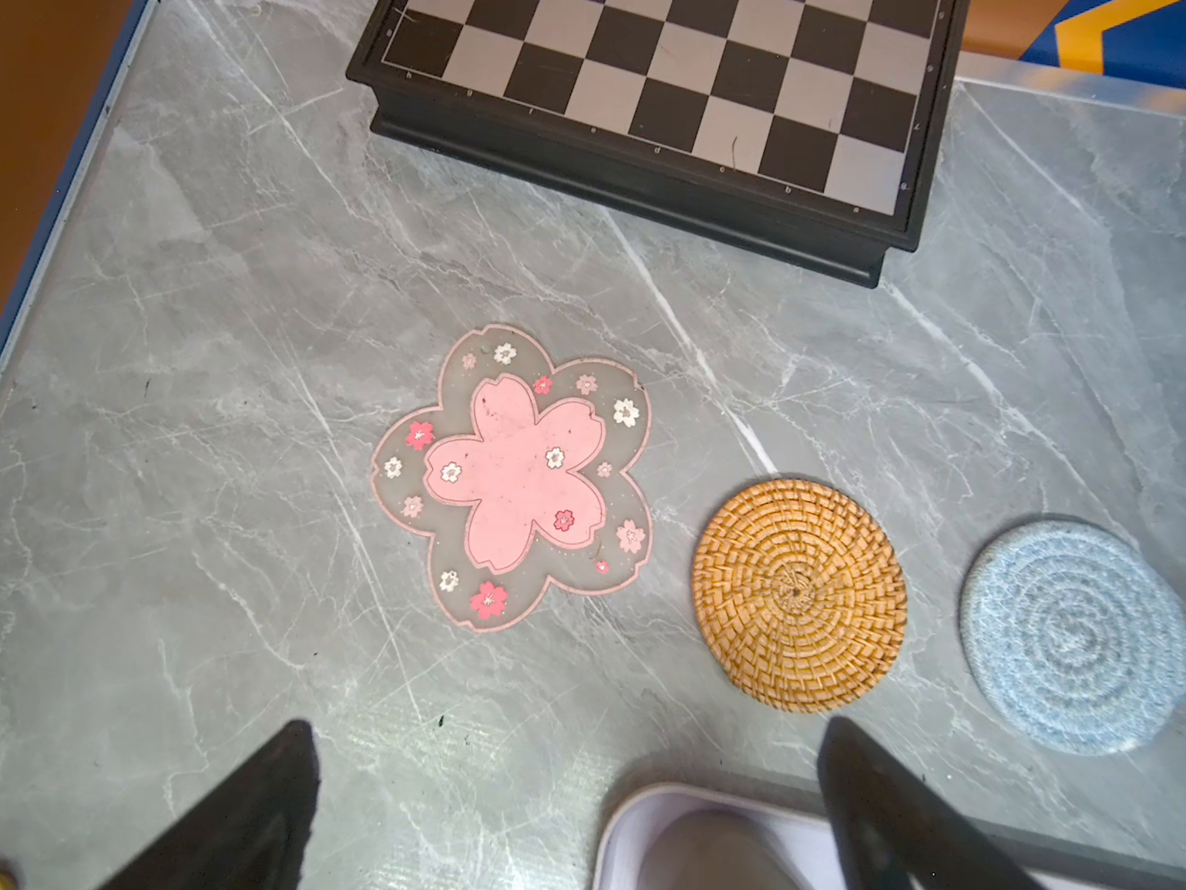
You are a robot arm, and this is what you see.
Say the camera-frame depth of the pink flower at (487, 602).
0.267 m.
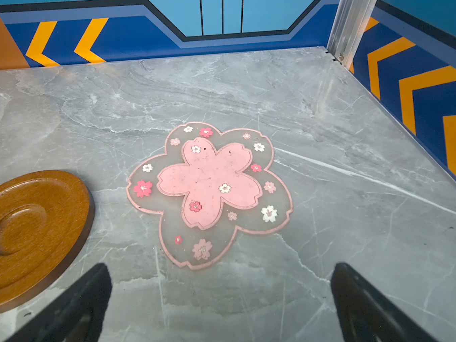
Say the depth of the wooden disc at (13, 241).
0.186 m.
